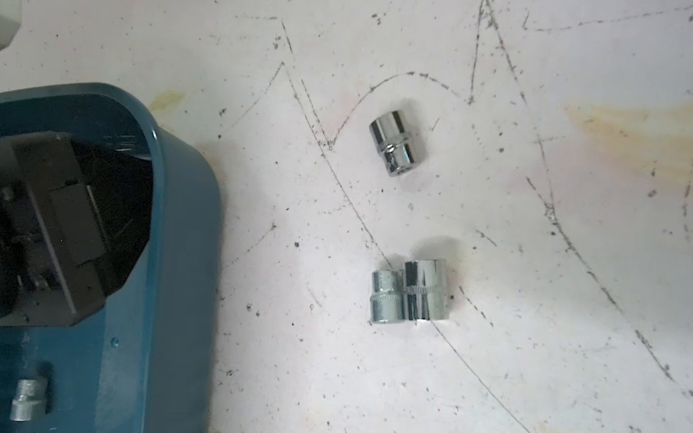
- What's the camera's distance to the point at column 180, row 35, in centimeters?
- 28.1 cm
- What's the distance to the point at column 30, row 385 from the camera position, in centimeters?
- 26.3 cm
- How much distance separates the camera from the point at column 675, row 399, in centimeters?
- 17.9 cm
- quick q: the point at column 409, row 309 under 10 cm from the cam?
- No
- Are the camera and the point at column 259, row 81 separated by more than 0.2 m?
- Yes
